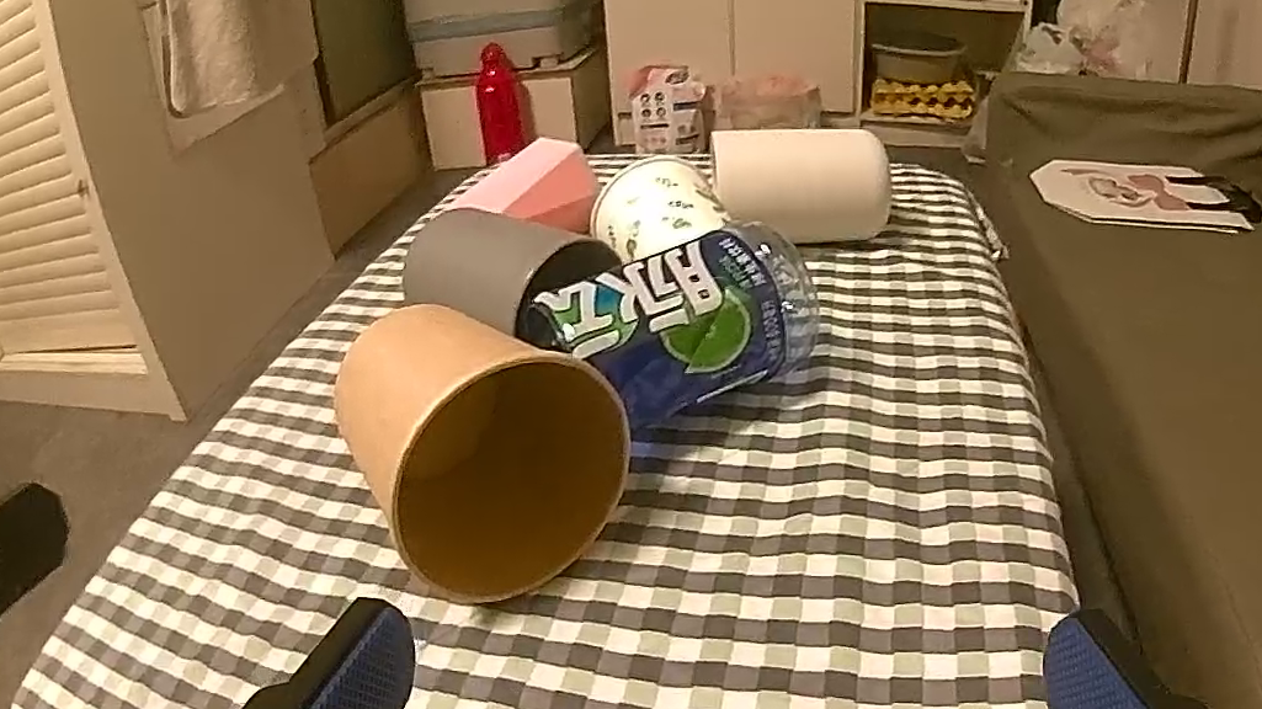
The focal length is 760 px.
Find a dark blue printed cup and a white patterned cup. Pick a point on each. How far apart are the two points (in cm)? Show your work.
Dark blue printed cup: pixel (685, 320), depth ≈ 28.3 cm
White patterned cup: pixel (654, 209), depth ≈ 36.8 cm
Difference in the image plane ≈ 6.6 cm
Depth difference = 36.8 - 28.3 = 8.5 cm
Distance = √(difference in the image plane² + depth difference²) = √(6.6² + 8.5²) = 10.8 cm
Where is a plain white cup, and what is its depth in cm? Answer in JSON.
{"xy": [802, 185], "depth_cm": 41.7}
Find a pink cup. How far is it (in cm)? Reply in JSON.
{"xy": [537, 191], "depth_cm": 42.7}
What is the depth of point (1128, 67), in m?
1.70
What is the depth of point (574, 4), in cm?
189.1
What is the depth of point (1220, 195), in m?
1.01
